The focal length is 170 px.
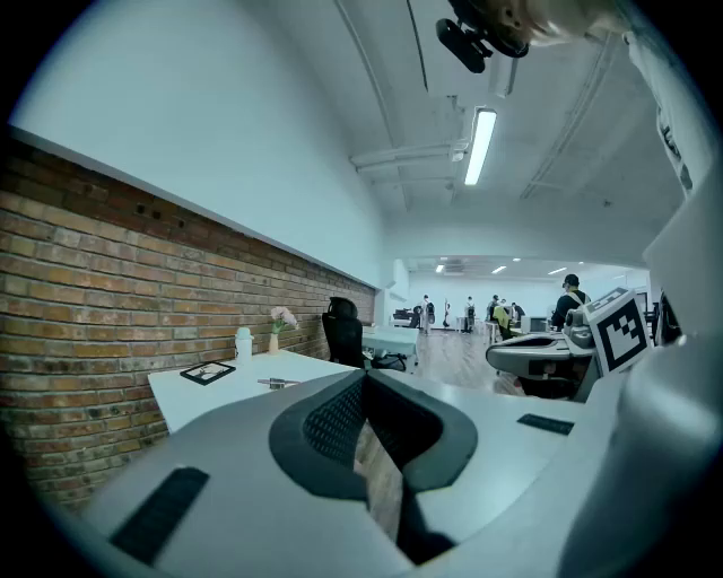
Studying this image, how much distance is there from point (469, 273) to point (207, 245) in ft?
19.956

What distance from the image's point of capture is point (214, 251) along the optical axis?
0.650 meters

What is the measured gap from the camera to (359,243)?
206.1 cm

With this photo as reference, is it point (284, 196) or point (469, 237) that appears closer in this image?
point (284, 196)

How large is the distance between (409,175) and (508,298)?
5.086 m

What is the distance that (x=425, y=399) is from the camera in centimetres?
6.9

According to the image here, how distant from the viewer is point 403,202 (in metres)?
2.998

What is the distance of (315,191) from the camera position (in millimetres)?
1180

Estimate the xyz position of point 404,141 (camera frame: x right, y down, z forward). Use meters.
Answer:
(0.530, -1.842, 1.714)

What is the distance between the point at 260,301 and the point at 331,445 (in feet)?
3.431

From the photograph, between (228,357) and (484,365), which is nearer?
(228,357)

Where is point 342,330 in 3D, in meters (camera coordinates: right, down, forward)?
(-0.149, 0.318, 1.258)

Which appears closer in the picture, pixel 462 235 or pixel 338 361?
pixel 338 361

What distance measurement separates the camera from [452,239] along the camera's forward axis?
2.842 m

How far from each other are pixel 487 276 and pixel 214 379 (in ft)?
21.255

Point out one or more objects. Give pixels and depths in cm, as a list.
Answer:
- clip [277, 383]: 56.3 cm

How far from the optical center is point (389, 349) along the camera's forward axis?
1.583m

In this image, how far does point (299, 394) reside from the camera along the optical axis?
0.075 metres
